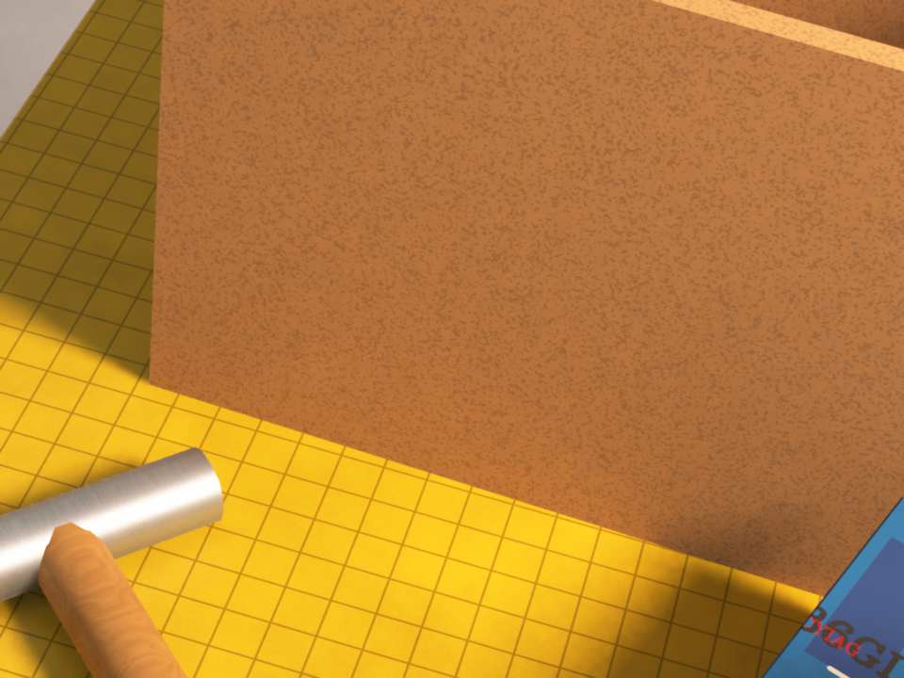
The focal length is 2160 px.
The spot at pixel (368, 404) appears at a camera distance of 75.8 cm.
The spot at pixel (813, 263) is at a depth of 65.8 cm.
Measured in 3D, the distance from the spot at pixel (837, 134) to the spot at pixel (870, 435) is 11.8 cm.
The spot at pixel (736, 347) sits 69.0 cm from the camera.
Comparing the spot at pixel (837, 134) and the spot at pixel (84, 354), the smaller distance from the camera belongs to the spot at pixel (837, 134).
